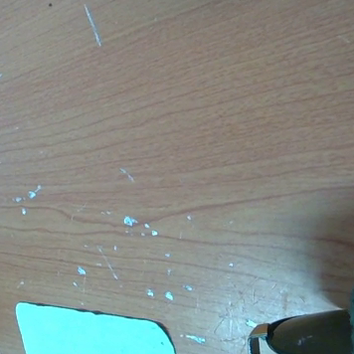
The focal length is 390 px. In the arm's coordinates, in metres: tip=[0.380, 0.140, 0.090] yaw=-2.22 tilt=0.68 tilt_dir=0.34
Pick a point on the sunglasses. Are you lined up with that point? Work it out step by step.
Sunglasses: at (314, 338)
Going straight down, the gripper lands at: (281, 198)
Gap right in the image ≈ 0.025 m
Gap up in the image ≈ -0.033 m
Image right, in the arm's axes = (cos(yaw), sin(yaw)) = (cos(-2.22), sin(-2.22)) = (-0.605, -0.797)
Image up, in the arm's axes = (-sin(yaw), cos(yaw)) = (0.797, -0.605)
Move = gap right × image right + gap up × image up = 0.025 × (-0.605, -0.797) + (-0.033) × (0.797, -0.605) = (-0.041, 0.000) m
Goal = tip + move = (0.380, 0.140) + (-0.041, 0.000) = (0.339, 0.140) m
Length of the move = √((-0.041)² + 0.000²) = 0.041 m
Lined up (within 0.02 m)? 0.041 ≥ 0.02, so no
